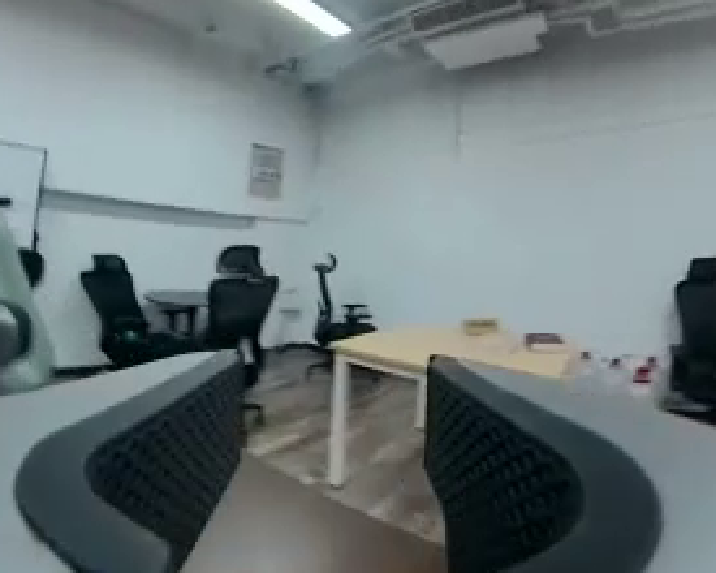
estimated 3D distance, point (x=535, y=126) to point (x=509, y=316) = 1.6 metres
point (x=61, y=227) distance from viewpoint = 2.6 metres
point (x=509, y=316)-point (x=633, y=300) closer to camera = point (x=633, y=300)
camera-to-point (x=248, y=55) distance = 3.6 metres
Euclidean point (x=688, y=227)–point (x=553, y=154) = 1.2 metres
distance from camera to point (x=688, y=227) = 2.4 metres
